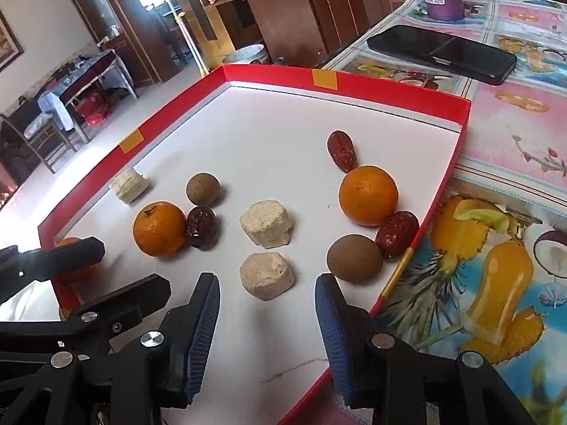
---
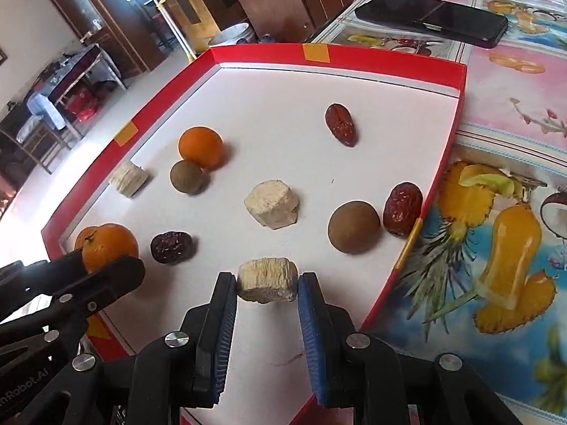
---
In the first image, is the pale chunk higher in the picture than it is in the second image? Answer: no
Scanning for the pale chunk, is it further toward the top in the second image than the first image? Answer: yes
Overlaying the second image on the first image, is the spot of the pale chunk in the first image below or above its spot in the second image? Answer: below
